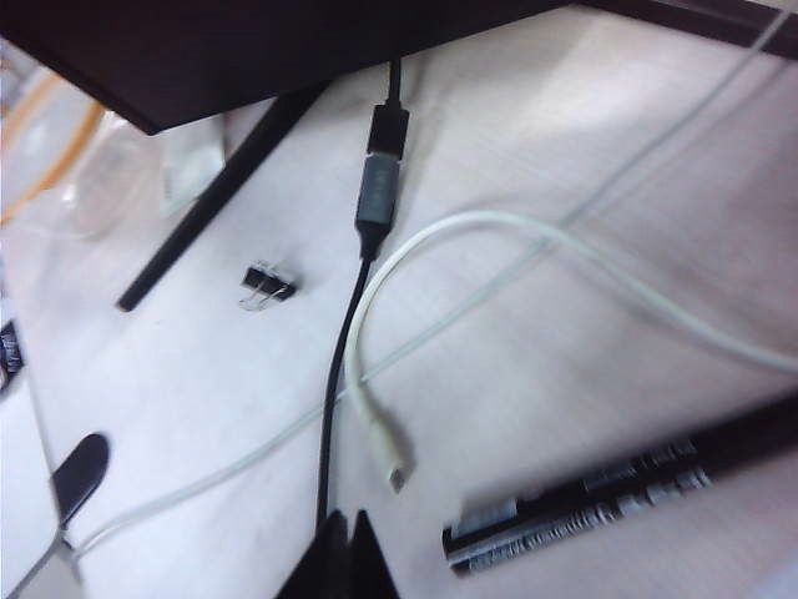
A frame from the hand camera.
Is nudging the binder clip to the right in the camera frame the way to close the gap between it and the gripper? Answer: Yes.
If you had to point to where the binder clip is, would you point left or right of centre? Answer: Left.
